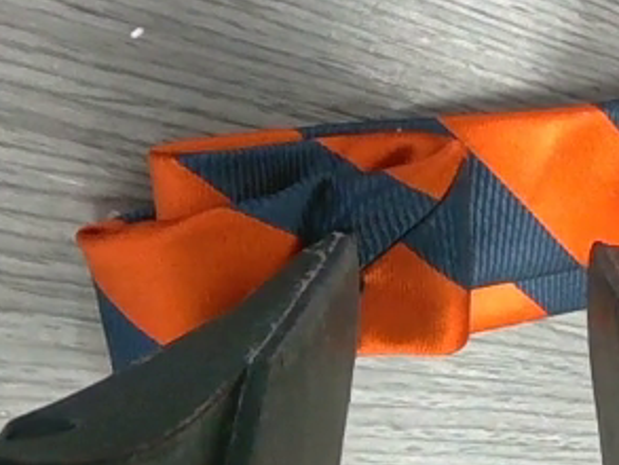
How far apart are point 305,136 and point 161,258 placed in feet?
0.101

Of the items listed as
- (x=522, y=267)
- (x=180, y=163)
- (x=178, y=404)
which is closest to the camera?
(x=178, y=404)

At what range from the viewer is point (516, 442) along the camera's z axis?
0.203m

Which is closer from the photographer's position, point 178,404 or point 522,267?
point 178,404

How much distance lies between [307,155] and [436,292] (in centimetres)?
3.6

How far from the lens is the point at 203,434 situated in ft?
0.249

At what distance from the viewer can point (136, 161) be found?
15.4 cm

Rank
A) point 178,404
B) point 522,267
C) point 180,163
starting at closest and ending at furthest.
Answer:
point 178,404, point 180,163, point 522,267

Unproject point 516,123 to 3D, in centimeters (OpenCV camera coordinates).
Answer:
(3.9, -2.0, 16.6)

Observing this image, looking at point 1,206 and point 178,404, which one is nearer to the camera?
point 178,404

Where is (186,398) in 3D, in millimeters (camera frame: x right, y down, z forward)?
(-10, 15, 88)

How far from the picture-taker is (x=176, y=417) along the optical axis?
82mm

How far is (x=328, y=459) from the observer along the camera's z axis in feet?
0.417

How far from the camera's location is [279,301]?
0.381 feet

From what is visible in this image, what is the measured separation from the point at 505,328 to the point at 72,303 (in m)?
0.085

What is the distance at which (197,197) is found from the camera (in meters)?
0.151

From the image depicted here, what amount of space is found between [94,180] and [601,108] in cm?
9.3

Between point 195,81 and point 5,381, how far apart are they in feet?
0.189

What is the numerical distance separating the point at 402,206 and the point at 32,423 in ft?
0.289

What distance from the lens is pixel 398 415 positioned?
0.190 m

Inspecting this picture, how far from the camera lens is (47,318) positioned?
0.524ft

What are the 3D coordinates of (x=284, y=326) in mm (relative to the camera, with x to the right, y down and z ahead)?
(-2, 10, 107)
